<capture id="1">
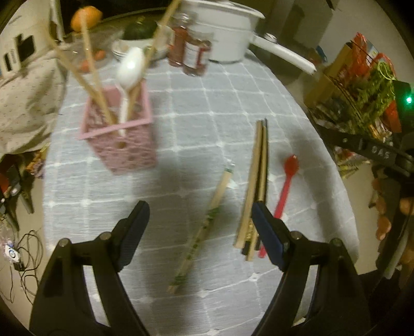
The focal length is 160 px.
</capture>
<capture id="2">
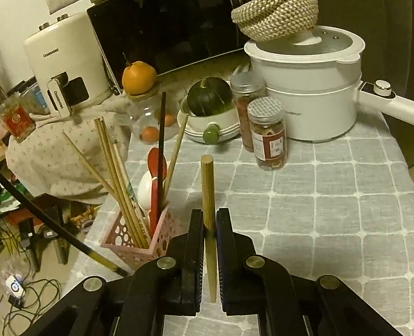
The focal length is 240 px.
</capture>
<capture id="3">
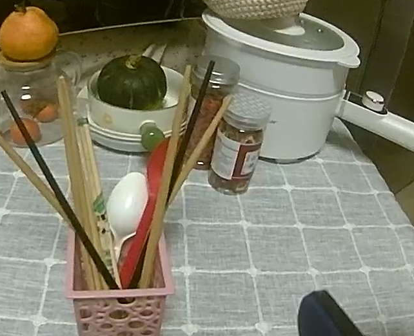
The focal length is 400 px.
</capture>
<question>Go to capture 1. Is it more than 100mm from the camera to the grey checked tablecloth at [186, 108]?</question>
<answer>Yes</answer>
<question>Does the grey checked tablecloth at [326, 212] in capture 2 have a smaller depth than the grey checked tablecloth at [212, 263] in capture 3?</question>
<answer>Yes</answer>
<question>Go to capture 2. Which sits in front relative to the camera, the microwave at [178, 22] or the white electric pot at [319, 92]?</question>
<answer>The white electric pot</answer>
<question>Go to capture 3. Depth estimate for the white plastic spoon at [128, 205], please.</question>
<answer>Approx. 304mm</answer>
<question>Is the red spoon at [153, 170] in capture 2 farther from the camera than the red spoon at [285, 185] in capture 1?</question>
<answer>Yes</answer>
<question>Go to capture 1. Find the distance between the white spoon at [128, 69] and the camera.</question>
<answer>Approx. 142mm</answer>
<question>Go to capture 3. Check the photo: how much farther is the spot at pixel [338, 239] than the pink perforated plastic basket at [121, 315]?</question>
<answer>Approx. 200mm</answer>
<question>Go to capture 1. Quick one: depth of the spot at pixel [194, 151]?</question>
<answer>Approx. 242mm</answer>
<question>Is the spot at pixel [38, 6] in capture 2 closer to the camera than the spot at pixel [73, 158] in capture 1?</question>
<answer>No</answer>
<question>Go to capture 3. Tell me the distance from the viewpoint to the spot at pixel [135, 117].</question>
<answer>Approx. 502mm</answer>
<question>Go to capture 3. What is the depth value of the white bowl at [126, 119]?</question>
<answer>Approx. 504mm</answer>
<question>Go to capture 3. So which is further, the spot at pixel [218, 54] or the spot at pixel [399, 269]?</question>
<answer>The spot at pixel [218, 54]</answer>
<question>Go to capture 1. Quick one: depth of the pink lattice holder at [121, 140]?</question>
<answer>Approx. 146mm</answer>
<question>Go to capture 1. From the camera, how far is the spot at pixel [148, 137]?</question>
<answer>Approx. 159mm</answer>
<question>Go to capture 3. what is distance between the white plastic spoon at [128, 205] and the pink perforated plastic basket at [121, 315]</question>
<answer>Approx. 85mm</answer>
